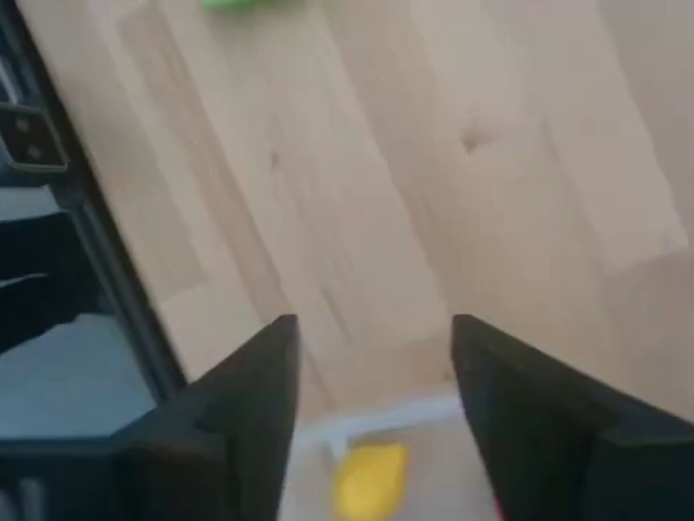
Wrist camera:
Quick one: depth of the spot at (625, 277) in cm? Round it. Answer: Its depth is about 28 centimeters.
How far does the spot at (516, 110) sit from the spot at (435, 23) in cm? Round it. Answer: roughly 7 centimeters
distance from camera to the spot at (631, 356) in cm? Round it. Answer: Roughly 28 centimeters from the viewpoint.
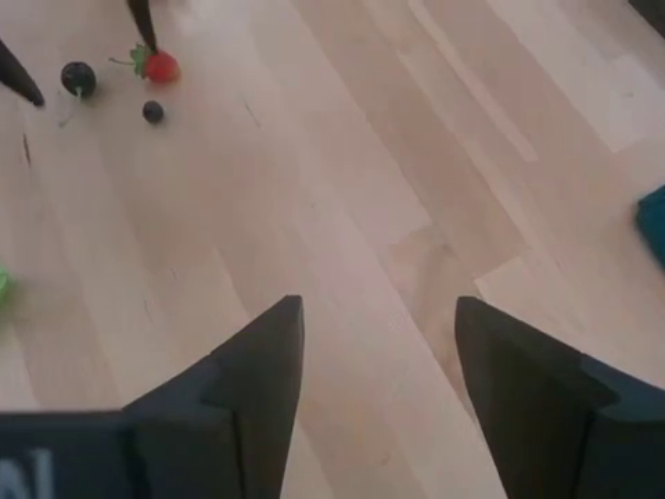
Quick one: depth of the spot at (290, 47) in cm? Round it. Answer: Its depth is about 36 centimeters.
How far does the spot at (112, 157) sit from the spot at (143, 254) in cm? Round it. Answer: roughly 8 centimeters
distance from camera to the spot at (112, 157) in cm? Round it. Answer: Roughly 34 centimeters from the viewpoint.
